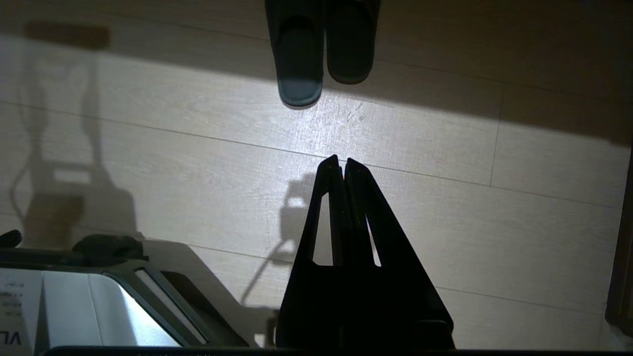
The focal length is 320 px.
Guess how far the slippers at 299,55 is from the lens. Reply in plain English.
In this image, the depth of the slippers at 299,55 is roughly 56.3 cm.
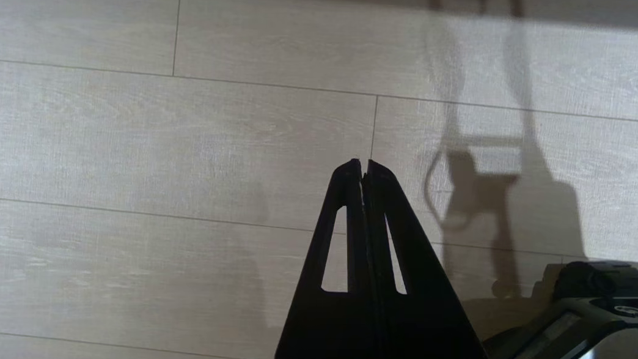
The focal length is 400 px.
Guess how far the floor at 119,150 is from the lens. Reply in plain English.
In this image, the depth of the floor at 119,150 is roughly 57.2 cm.
